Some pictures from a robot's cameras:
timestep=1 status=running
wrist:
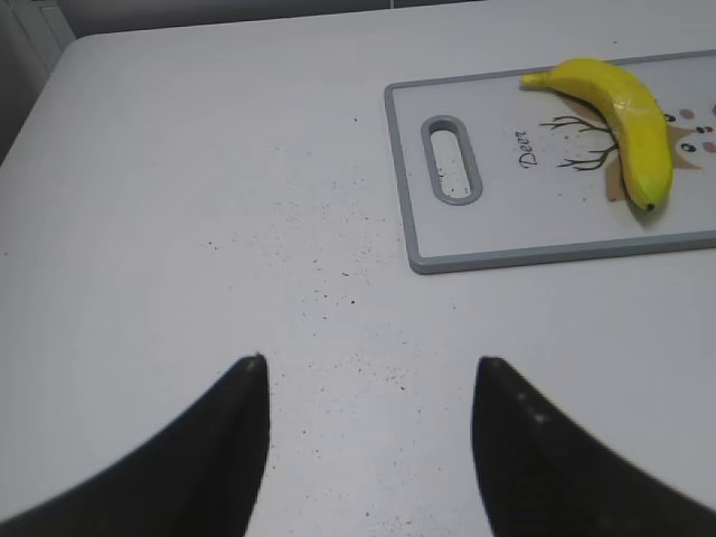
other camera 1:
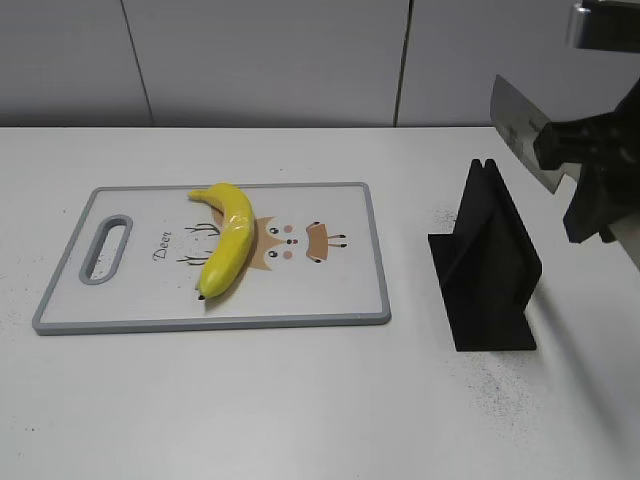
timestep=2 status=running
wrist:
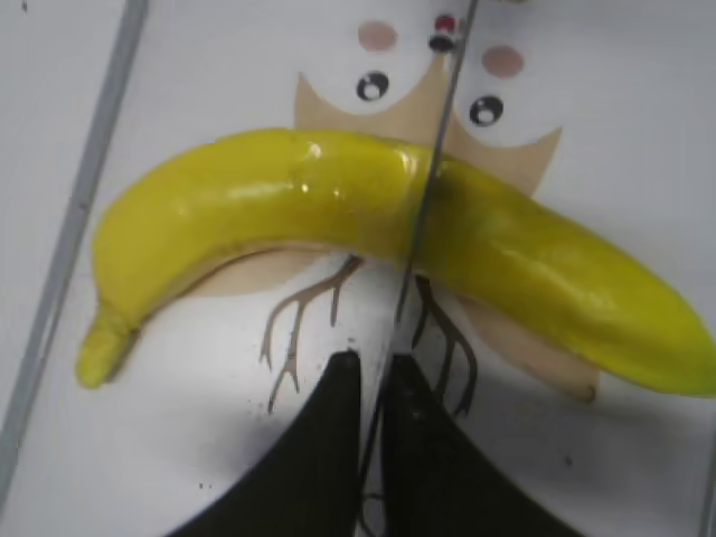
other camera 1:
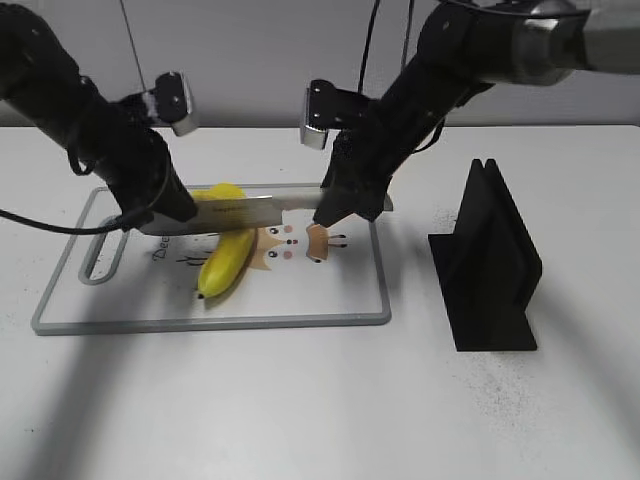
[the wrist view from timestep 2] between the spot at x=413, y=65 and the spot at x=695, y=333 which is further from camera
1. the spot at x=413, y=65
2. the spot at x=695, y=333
1
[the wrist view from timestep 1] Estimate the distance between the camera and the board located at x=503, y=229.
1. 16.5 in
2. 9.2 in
1
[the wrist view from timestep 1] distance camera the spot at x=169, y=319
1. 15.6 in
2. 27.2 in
1
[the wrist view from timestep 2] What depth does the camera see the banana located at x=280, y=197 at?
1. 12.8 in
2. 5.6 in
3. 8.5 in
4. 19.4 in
2
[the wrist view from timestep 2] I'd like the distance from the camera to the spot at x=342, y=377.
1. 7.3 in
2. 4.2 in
2
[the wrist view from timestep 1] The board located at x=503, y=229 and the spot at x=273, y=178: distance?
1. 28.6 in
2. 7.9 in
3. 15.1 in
2
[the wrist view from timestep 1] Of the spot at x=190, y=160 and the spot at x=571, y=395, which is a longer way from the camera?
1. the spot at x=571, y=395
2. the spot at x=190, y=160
2
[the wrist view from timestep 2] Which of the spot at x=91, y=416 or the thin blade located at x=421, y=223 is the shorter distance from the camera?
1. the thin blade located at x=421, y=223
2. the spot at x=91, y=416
1
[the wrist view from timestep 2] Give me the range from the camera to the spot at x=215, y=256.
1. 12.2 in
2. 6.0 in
2
